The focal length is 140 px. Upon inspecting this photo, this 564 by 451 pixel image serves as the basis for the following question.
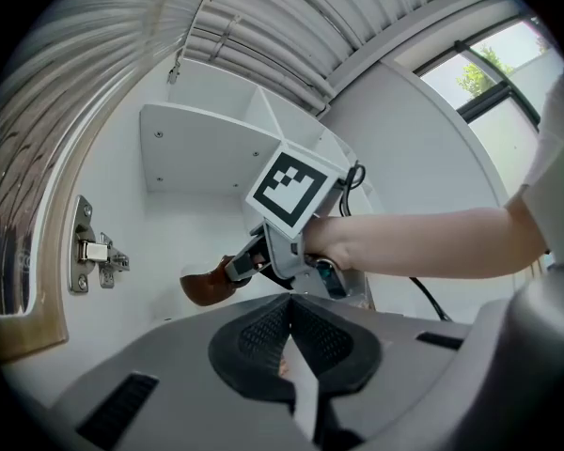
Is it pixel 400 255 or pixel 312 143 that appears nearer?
pixel 400 255

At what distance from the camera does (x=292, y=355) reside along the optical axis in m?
0.290

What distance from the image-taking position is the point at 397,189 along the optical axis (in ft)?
2.722

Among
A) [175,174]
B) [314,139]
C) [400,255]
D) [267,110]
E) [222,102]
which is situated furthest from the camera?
[314,139]

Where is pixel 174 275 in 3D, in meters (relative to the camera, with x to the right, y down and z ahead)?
(-0.247, 0.115, 0.274)

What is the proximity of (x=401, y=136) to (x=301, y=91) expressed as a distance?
87.2 cm

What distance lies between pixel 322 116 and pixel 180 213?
1.643 meters

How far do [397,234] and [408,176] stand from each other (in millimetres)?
1095

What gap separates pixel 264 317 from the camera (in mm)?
74

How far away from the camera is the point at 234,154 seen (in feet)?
0.949

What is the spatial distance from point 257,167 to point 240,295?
13.25 inches

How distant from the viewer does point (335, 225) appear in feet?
0.444

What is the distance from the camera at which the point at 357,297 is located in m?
0.122

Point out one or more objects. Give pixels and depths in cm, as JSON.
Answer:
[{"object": "cup", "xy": [204, 286], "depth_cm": 18.7}]

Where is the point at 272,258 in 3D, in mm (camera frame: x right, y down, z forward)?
(-9, 31, 129)

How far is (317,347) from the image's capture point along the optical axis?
0.073 metres

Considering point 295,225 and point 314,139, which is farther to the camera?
point 314,139

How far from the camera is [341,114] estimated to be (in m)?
1.110
